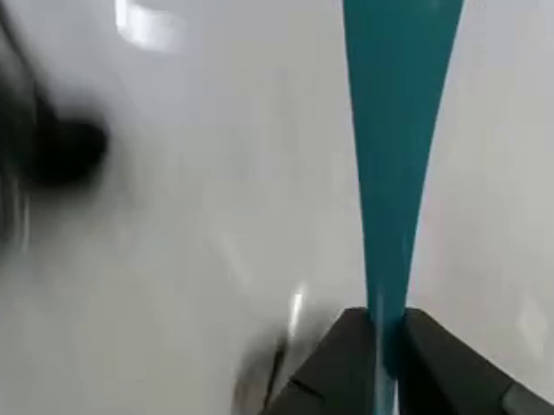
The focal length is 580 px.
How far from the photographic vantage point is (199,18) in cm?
24.1

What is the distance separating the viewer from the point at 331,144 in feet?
0.710

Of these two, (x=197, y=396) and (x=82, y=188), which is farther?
(x=82, y=188)

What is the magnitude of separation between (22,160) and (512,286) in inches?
7.60

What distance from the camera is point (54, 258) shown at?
230mm

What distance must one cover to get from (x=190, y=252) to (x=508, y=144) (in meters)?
0.123

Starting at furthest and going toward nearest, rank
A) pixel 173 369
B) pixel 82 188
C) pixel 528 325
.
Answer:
pixel 82 188 → pixel 173 369 → pixel 528 325

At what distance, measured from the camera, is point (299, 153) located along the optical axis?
0.218 meters

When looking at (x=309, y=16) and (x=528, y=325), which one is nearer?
(x=528, y=325)

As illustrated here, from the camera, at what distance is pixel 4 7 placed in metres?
0.263

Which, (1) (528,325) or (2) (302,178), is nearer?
(1) (528,325)

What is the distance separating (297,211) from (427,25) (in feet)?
0.452

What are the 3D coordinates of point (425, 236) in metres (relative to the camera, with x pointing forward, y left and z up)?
(0.201, -0.053, -0.010)

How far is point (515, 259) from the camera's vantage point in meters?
0.192

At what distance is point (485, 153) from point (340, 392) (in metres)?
0.155

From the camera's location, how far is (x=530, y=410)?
6.3 cm

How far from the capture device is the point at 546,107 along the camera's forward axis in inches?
7.94

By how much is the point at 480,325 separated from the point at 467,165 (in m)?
0.057

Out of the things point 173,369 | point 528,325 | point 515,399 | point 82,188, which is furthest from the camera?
point 82,188

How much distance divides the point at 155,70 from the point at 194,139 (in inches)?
1.36

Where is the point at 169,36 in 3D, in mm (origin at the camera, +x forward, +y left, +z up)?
(242, 42, 68)

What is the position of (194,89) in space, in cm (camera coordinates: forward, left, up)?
(23.4, 3.1, 4.6)

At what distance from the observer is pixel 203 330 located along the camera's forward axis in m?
0.211
